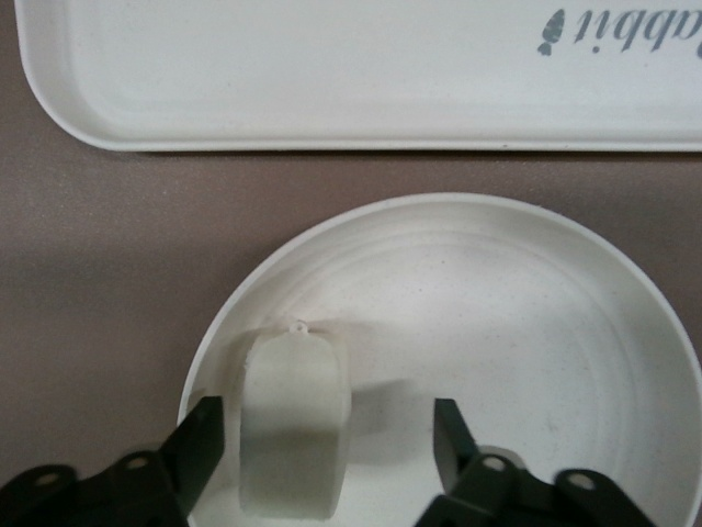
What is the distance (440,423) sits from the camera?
14.2 cm

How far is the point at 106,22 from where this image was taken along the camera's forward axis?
6.05 inches

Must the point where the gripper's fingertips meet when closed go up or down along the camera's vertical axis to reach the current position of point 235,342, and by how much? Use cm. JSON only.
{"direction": "up", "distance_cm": 3.4}

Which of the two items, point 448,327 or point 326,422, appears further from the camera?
point 448,327

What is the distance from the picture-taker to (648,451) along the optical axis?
0.174 metres

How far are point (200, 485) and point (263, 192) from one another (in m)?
0.105

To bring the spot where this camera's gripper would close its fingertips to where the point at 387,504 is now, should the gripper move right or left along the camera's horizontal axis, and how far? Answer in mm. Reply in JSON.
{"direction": "right", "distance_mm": 25}

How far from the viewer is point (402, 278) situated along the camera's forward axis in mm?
169

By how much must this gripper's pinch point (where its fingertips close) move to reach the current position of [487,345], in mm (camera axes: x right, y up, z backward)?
(65, 31, -10)

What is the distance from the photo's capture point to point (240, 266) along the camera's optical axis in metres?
0.172

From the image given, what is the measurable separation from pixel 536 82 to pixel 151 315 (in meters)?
0.176

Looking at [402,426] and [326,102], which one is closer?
[326,102]

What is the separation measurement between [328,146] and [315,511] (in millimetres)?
128

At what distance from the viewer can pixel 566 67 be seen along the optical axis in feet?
0.514

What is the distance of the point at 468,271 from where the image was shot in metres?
0.168

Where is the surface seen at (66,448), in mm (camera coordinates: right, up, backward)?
(-125, -78, -183)

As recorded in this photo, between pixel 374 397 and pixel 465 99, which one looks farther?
pixel 374 397

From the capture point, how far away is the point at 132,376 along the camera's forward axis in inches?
7.03

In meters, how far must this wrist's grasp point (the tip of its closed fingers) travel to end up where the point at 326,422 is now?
0.027

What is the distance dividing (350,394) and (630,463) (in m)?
0.124

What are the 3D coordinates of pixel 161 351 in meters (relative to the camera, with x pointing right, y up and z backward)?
(-0.081, -0.035, -0.177)

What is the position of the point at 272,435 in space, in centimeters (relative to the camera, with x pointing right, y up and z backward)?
(-2.7, -5.5, -14.0)

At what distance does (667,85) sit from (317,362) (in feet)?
0.542

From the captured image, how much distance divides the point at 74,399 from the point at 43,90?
123 millimetres

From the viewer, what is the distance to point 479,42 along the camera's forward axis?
0.509 ft
